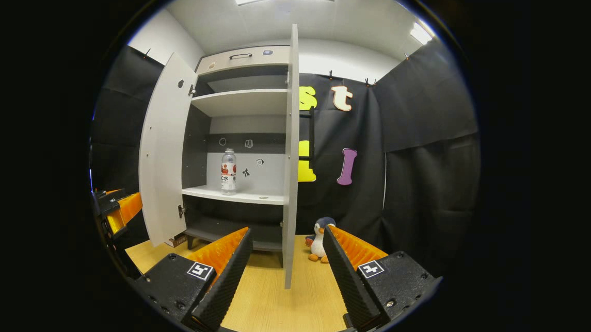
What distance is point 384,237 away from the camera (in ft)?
3.073

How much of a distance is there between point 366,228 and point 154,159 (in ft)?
4.506

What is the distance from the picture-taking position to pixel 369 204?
3.434 ft

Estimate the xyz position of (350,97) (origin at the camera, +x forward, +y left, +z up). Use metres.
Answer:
(1.078, -0.454, 0.630)

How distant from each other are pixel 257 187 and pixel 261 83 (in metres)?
0.632

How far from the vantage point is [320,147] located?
103.0 centimetres

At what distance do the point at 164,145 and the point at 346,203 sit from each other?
43.89 inches

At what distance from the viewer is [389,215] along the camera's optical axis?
95.4 centimetres

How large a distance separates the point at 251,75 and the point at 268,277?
984mm

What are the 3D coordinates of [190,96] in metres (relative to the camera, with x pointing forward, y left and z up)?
(0.510, 0.464, 0.376)

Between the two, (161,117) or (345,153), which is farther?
(345,153)

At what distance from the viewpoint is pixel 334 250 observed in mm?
106

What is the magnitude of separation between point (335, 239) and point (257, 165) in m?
0.713

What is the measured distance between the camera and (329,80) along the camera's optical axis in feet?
3.548

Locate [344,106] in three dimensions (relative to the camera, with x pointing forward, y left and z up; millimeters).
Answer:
(1070, -383, 522)

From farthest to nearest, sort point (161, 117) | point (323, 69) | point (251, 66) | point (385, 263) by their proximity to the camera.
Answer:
point (323, 69)
point (251, 66)
point (161, 117)
point (385, 263)

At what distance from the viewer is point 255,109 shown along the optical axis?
689 mm

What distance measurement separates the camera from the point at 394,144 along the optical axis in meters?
0.963

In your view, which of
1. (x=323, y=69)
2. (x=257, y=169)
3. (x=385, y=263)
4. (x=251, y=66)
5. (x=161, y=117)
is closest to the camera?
(x=385, y=263)

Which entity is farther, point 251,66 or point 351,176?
point 351,176

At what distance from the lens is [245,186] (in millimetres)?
771

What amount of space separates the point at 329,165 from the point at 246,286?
0.914 metres
